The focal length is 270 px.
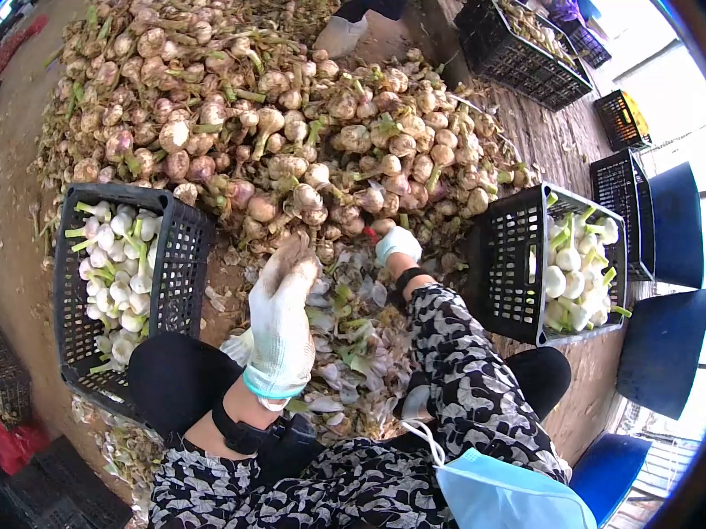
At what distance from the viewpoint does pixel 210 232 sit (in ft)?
1.790

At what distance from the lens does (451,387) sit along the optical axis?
25.7 cm

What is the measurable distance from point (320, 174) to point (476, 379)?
43.9 cm

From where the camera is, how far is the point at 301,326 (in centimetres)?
20.9

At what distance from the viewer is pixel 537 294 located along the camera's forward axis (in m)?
0.393

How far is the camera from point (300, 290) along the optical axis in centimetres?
21.7

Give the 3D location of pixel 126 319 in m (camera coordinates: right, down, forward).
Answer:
(-0.491, 0.128, 0.433)

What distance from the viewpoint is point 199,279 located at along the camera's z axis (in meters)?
0.542

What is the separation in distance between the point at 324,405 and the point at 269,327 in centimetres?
37.8

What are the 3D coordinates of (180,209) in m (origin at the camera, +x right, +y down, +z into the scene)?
(-0.284, -0.090, 0.377)

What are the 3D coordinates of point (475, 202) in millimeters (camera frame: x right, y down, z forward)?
(268, -132, 539)

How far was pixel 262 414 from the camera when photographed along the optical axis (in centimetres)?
20.2

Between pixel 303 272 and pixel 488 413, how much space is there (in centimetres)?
21.6

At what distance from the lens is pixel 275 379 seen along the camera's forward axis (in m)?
0.200

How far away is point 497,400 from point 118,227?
26.23 inches

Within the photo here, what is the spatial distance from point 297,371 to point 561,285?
1.615 ft

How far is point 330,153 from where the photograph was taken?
1.894 feet

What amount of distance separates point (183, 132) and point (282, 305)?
16.62 inches
